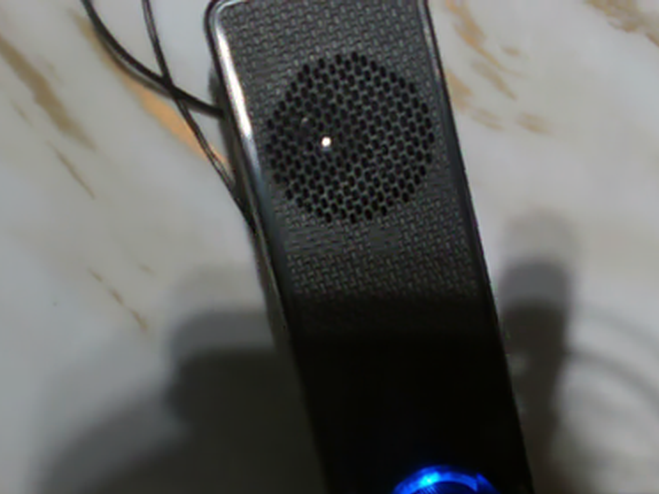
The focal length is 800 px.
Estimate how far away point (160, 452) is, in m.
0.28
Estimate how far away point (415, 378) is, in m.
0.23
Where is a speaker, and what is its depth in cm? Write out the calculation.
Position in the image: (333, 100)
Opposite edges: (269, 283), (476, 236)
Apparent size = sqrt((476 - 269)^2 + (283 - 236)^2) = 212 px
Real size ≈ 6.0 cm
Depth = focal length * real size / apparent size = 800 * 6.0 / 212 = 22.6 cm
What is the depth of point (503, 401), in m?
0.23
